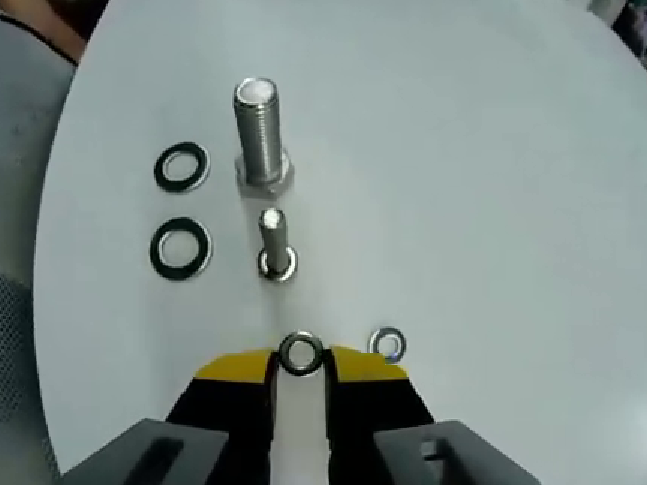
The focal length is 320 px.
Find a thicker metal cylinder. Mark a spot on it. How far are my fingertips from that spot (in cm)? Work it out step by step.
Where the fingertips would meet: at (315, 339), depth ≈ 12.8 cm
Thicker metal cylinder: at (256, 93), depth ≈ 12.1 cm
Forward = object depth - fingertip depth = 12.1 - 12.8 = -0.7 cm
Right of the fingertips ≈ -2.4 cm
Down from the fingertips ≈ -10.2 cm
Straight-line distance = sqrt(forward^2 + right^2 + down^2) = sqrt((-0.7)^2 + (-2.4)^2 + (-10.2)^2) = 10.5 cm
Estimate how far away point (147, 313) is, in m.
0.15
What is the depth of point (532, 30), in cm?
29.5
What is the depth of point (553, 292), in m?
0.15
